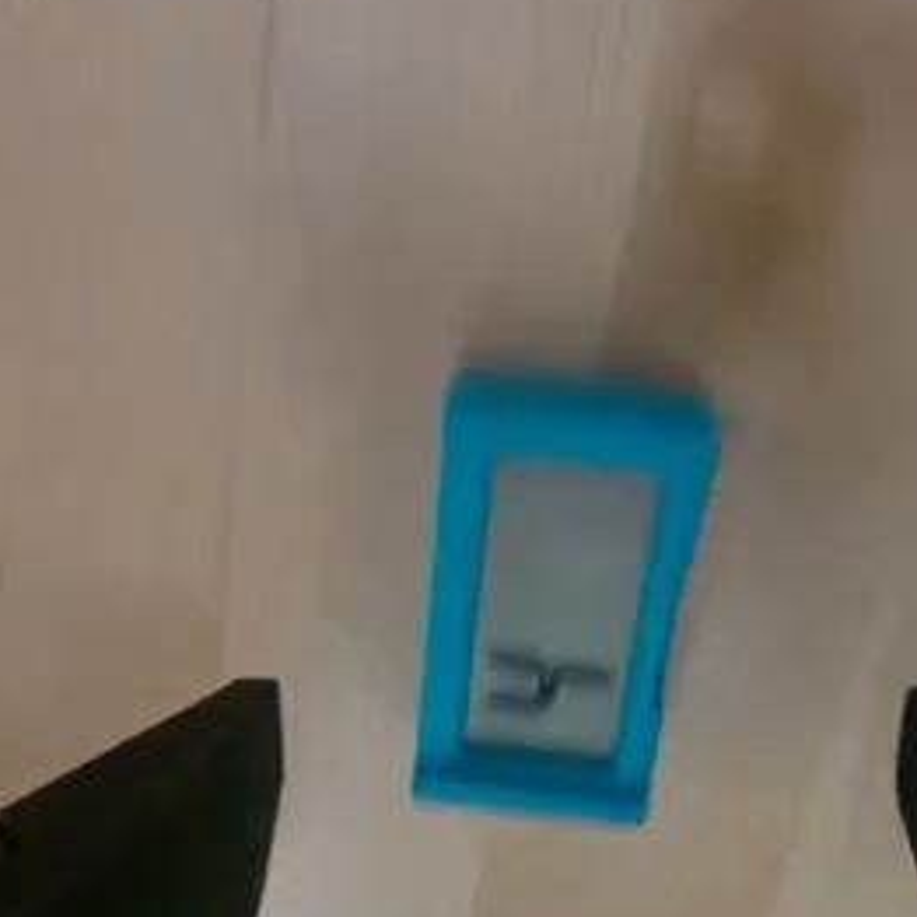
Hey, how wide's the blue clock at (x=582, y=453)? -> About 3.4cm across.
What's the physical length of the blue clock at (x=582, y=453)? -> close to 6.5cm
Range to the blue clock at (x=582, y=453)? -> 14.9cm.
